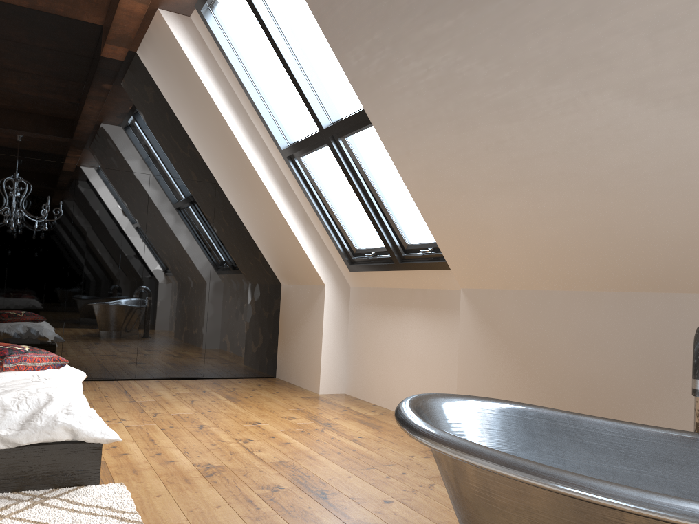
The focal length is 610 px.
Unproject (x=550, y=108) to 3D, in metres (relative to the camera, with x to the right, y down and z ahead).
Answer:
(0.84, -0.64, 2.56)

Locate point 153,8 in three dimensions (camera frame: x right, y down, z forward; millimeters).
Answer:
(-1612, -2080, 5006)

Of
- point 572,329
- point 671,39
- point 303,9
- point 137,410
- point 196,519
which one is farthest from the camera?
point 137,410

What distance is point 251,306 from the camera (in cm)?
645

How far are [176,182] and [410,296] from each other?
2759 mm

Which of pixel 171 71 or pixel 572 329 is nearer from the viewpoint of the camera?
pixel 572 329

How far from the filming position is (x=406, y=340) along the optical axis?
16.0 ft

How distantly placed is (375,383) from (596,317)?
261 centimetres

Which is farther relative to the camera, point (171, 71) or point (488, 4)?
point (171, 71)

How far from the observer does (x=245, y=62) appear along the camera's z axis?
195 inches

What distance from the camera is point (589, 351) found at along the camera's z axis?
9.77 feet

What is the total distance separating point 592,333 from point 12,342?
4.84 meters

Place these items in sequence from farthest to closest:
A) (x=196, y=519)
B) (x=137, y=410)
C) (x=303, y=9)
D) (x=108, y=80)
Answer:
(x=108, y=80), (x=137, y=410), (x=303, y=9), (x=196, y=519)

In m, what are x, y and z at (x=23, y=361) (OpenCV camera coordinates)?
(-1.80, 0.55, 3.38)

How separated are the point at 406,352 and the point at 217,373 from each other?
2.33 metres

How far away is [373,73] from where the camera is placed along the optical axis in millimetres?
3333

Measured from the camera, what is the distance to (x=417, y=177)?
356 centimetres

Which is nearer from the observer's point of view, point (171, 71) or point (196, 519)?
point (196, 519)

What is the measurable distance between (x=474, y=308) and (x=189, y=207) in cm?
349

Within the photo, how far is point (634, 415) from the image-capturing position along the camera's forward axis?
2.74 m

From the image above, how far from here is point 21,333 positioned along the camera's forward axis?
5439 mm

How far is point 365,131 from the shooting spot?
421 centimetres

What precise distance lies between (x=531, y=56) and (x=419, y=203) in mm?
1347
